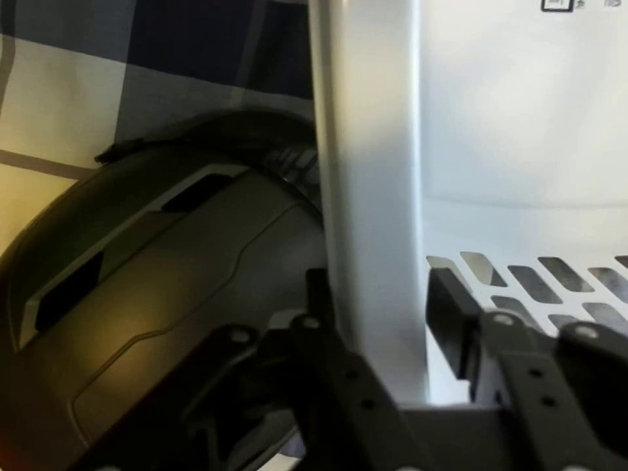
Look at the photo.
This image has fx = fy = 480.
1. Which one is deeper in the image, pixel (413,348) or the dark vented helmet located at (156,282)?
the dark vented helmet located at (156,282)
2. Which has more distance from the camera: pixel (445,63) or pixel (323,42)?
pixel (445,63)
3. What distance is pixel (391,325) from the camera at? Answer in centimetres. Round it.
15cm
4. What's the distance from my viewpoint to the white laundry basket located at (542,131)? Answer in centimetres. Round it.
38cm
